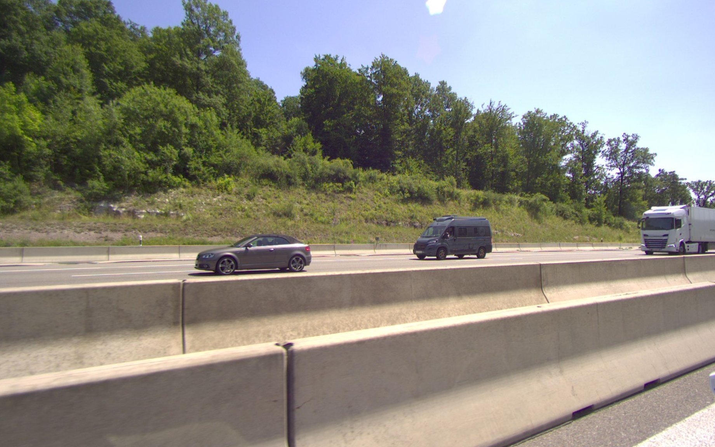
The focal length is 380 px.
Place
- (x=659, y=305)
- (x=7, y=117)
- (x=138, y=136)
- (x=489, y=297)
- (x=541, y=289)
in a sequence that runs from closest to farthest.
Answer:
(x=659, y=305), (x=489, y=297), (x=541, y=289), (x=7, y=117), (x=138, y=136)

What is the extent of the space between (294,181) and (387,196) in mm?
11142

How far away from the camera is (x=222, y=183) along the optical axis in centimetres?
3402

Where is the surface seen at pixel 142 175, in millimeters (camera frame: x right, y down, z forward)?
(-16463, -3558, 29270)

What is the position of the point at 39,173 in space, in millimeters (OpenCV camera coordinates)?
(-21576, -3290, 25930)

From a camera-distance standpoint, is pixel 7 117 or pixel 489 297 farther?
pixel 7 117

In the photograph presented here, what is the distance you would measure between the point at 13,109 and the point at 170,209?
11.7 m

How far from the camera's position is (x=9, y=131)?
86.8ft

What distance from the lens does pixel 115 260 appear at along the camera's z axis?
66.2 feet

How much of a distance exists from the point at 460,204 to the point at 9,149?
43134 mm

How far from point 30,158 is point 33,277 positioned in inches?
902

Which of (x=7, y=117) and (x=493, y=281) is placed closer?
(x=493, y=281)

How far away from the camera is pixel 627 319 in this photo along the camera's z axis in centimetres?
387

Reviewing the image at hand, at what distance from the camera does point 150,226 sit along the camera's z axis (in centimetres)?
2631

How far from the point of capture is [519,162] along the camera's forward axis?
75.2m

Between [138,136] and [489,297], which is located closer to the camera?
[489,297]

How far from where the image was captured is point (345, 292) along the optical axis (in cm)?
495

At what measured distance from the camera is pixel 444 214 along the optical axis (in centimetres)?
4425

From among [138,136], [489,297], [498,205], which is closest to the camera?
[489,297]

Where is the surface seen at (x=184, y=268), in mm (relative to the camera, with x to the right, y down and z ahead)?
(-6755, 1706, 14930)

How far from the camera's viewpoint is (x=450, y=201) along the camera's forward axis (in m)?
48.0

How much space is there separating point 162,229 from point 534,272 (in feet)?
84.4

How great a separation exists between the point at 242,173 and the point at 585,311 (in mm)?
36245
